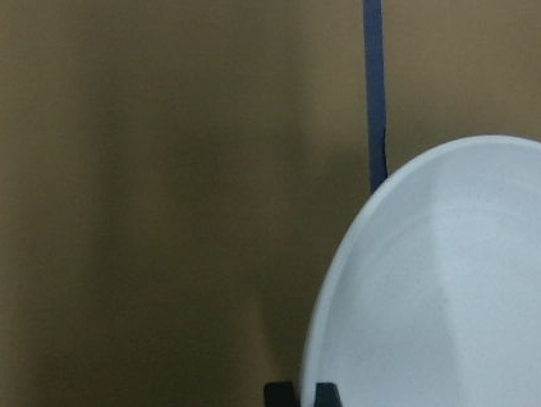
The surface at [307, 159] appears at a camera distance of 23.9 cm.
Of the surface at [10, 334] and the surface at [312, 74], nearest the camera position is the surface at [10, 334].
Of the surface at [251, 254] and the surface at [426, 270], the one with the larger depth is the surface at [251, 254].
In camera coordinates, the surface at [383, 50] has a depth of 26.0 cm.
